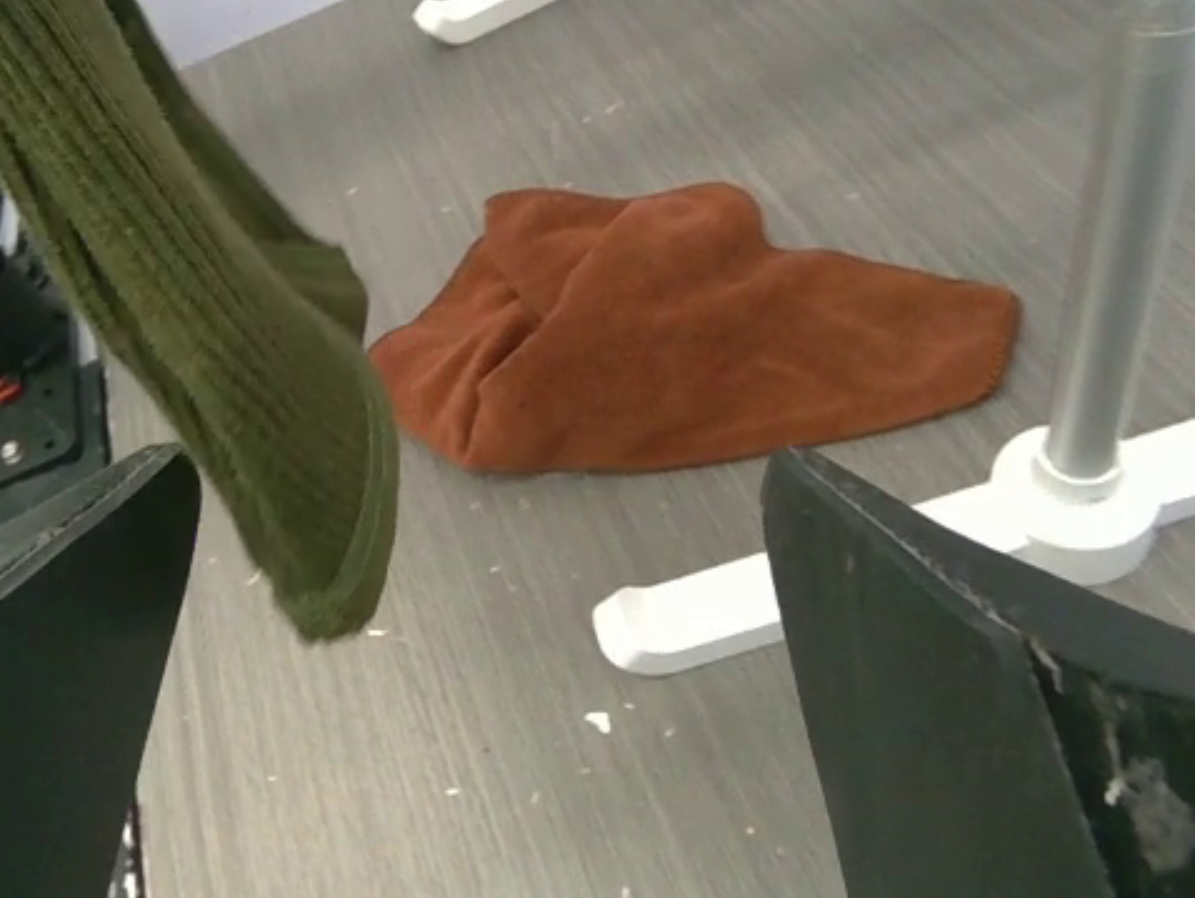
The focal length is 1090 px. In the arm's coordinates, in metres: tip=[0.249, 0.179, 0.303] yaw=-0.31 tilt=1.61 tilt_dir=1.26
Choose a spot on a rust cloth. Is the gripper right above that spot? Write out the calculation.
Rust cloth: pixel (628, 343)
Going straight down, the gripper lands: below the picture
Gap right in the picture: about 0.010 m
Gap up in the picture: about 0.228 m
Picture right, in the arm's axes = (cos(yaw), sin(yaw)) = (cos(-0.31), sin(-0.31)) = (0.952, -0.305)
Picture up, in the arm's axes = (-sin(yaw), cos(yaw)) = (0.305, 0.952)
Move = gap right * picture right + gap up * picture up = 0.010 * (0.952, -0.305) + 0.228 * (0.305, 0.952) = (0.079, 0.214) m
New position = tip + move = (0.249, 0.179) + (0.079, 0.214) = (0.328, 0.393) m
Distance to move = sqrt(0.079^2 + 0.214^2) = 0.228 m
Lined up (within 0.02 m)? 0.228 >= 0.02, so no
